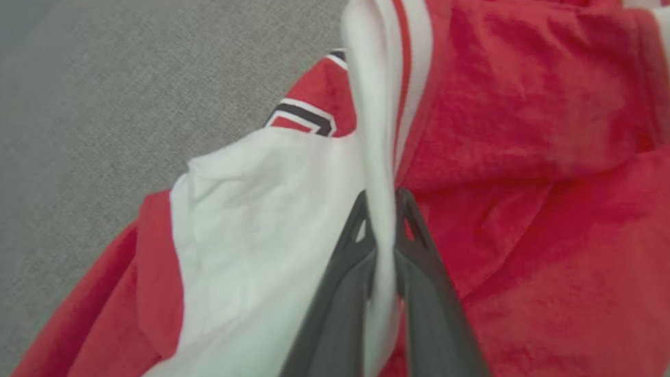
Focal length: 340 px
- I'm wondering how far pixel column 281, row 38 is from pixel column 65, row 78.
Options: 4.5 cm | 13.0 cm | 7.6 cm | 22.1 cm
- 13.0 cm
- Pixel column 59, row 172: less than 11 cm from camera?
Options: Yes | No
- No
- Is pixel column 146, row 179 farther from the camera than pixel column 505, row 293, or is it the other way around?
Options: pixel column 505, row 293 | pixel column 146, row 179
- pixel column 146, row 179
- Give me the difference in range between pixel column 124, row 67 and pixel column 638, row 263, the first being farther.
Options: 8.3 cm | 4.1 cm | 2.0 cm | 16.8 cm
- 8.3 cm
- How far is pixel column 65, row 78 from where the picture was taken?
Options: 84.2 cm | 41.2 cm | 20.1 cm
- 20.1 cm
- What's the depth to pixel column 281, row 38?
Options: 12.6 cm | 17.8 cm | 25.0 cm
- 17.8 cm
